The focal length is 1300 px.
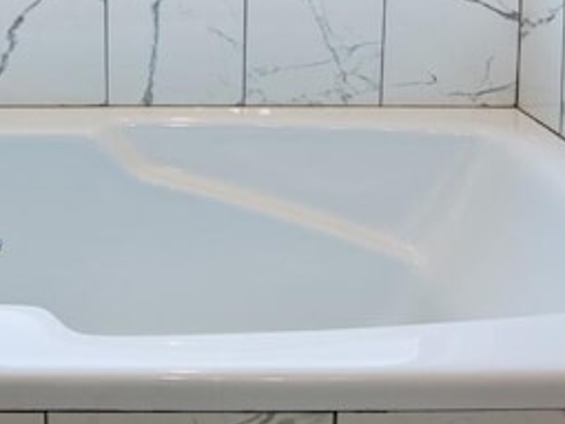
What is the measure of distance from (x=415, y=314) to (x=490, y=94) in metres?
0.54

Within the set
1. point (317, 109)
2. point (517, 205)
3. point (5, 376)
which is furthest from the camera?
point (317, 109)

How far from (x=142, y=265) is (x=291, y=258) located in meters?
0.28

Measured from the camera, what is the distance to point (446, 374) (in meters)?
1.29

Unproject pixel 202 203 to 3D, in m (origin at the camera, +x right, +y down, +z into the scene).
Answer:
(-0.15, -0.02, 2.46)

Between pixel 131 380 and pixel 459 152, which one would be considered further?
pixel 459 152

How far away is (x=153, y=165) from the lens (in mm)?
2466

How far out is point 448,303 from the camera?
2.26 m

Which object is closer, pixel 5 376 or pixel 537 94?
pixel 5 376

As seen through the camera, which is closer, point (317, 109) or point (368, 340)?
point (368, 340)

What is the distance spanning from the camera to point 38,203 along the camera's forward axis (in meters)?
2.42

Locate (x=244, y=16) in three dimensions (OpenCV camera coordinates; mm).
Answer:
(-74, -382, 2551)

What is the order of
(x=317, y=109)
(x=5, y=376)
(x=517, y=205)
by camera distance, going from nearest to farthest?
(x=5, y=376) < (x=517, y=205) < (x=317, y=109)

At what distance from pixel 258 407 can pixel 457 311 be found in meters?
1.00

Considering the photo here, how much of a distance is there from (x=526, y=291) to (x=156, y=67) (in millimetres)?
911

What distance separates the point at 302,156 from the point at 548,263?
626mm

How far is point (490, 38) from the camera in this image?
2.61 meters

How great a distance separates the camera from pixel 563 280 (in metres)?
1.93

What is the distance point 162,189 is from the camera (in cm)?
245

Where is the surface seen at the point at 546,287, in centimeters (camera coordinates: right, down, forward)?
(39, 11, 197)

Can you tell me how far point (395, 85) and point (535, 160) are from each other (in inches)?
18.9

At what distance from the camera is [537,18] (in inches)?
98.9

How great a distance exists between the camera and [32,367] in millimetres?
1269
